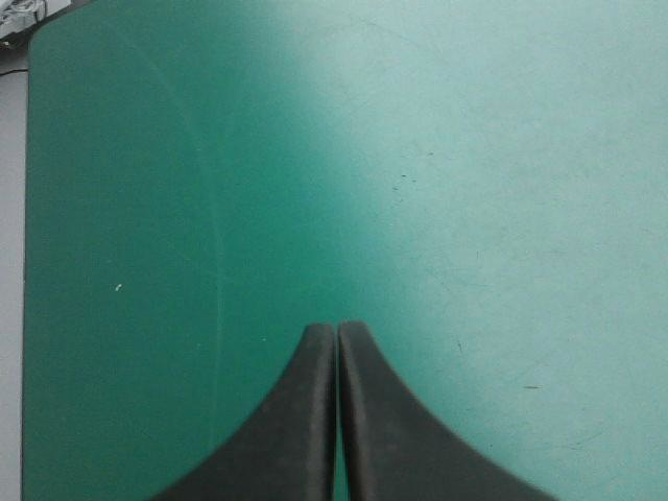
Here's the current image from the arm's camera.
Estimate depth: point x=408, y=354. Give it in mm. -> 366 millimeters
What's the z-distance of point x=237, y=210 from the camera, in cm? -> 45.7 centimeters
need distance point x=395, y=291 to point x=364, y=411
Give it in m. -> 0.313 meters
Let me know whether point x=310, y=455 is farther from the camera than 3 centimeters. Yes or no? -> yes
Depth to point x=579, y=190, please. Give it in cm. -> 38.3 centimeters
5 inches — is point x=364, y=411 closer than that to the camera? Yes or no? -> yes
